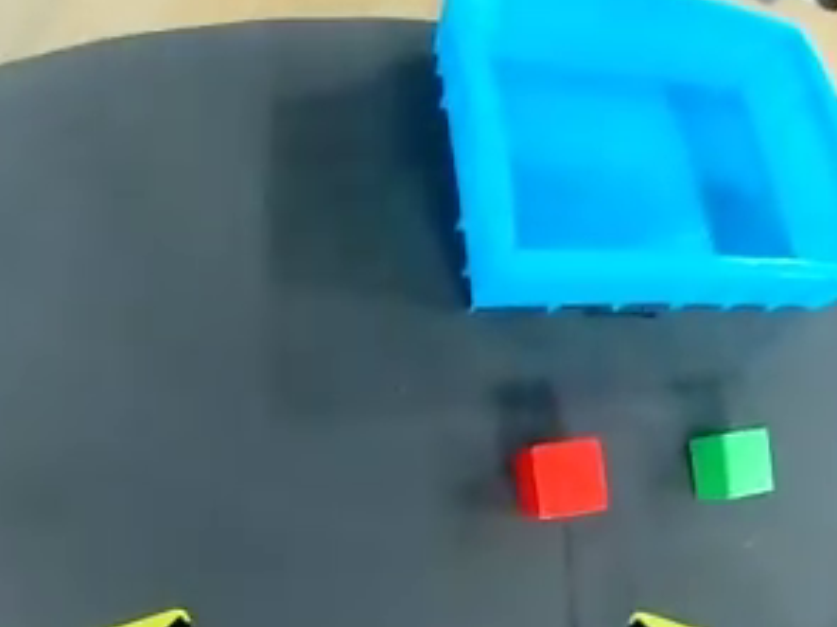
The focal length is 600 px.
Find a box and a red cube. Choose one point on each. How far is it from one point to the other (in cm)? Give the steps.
Box: pixel (653, 137), depth ≈ 29.1 cm
Red cube: pixel (560, 480), depth ≈ 23.1 cm
Offset in the image plane ≈ 19.6 cm
Depth offset = 29.1 − 23.1 = 6.0 cm
Straight-line distance = √(offset in the image plane² + depth offset²) = √(19.6² + 6.0²) = 20.5 cm
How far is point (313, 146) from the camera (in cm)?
27.3
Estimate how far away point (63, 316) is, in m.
0.24
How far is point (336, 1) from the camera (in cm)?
110.4
